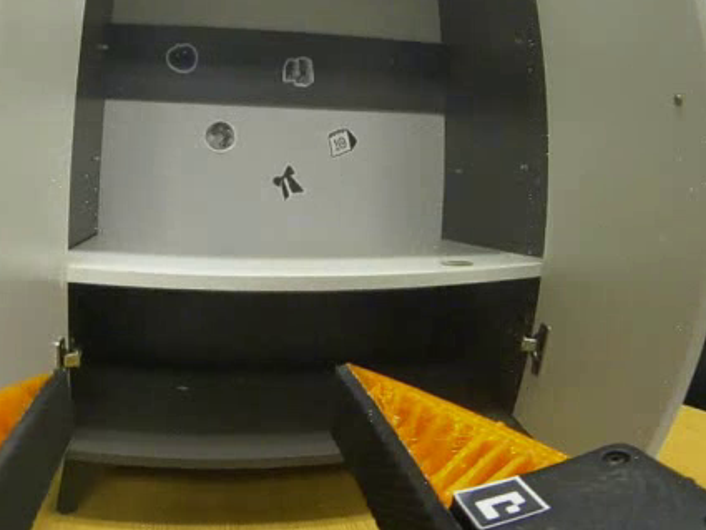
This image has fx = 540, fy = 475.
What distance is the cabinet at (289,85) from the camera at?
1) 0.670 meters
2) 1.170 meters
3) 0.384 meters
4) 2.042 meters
1) 0.670 meters
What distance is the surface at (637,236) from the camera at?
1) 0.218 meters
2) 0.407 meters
2) 0.407 meters
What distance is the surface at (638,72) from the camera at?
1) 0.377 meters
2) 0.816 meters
1) 0.377 meters
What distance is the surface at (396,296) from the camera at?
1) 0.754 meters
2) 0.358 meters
1) 0.754 meters
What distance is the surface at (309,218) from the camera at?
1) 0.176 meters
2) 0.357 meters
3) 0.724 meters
3) 0.724 meters
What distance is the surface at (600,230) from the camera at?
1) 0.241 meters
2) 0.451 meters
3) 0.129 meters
2) 0.451 meters
